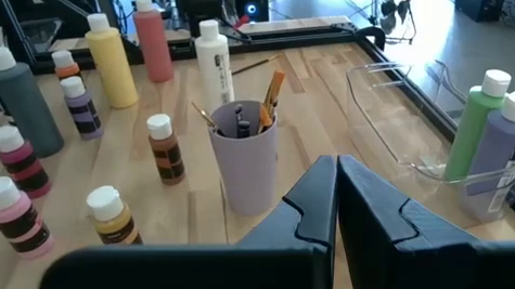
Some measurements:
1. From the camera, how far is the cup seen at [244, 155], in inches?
14.9 in
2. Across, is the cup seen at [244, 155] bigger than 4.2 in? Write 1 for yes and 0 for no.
0
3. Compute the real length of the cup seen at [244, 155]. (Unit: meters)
0.142 m
